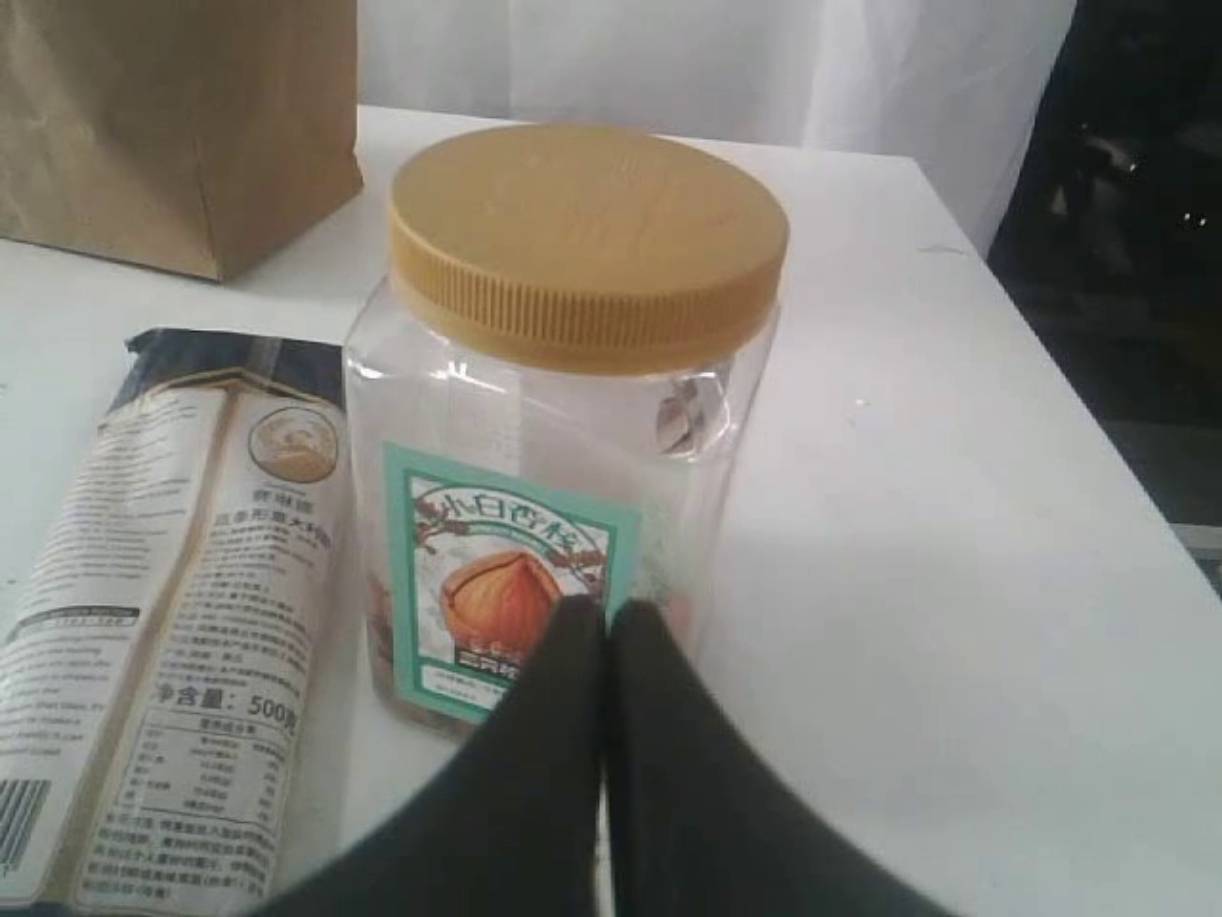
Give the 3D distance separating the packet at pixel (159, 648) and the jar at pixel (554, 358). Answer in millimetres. 158 mm
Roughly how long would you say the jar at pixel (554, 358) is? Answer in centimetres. 16.3 cm
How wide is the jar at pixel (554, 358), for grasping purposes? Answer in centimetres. 8.8 cm
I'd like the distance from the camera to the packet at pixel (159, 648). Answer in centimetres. 25.9 cm
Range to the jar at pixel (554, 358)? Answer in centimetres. 17.7 cm
